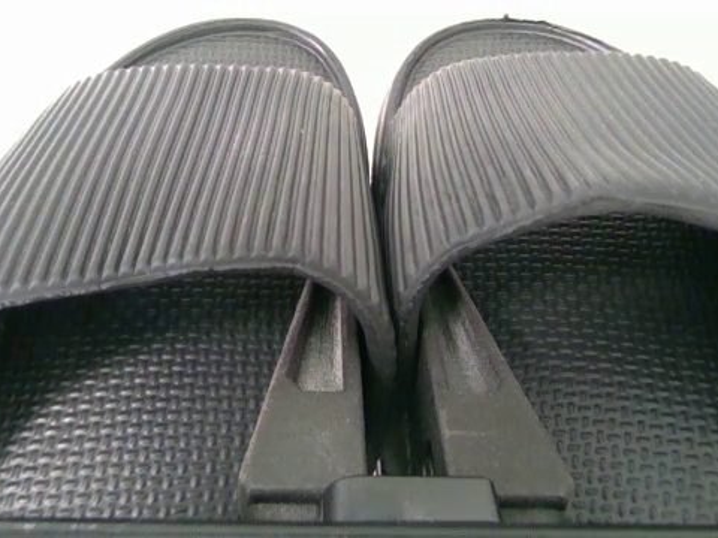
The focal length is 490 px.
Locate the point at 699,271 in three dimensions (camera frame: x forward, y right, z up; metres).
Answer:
(0.125, 0.085, -0.001)

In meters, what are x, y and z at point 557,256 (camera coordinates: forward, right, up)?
(0.124, 0.050, 0.003)

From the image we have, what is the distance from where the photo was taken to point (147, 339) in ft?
0.341

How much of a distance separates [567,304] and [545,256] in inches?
0.51

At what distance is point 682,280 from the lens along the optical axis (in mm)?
124

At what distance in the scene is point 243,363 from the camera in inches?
4.06

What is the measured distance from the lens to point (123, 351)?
3.98 inches

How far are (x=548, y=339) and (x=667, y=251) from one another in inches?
1.69

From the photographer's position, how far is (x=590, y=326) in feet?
0.385

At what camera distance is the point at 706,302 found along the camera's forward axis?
0.122 metres

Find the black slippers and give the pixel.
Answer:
[168, 165]

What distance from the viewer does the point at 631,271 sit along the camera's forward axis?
125mm

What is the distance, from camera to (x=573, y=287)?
0.122m
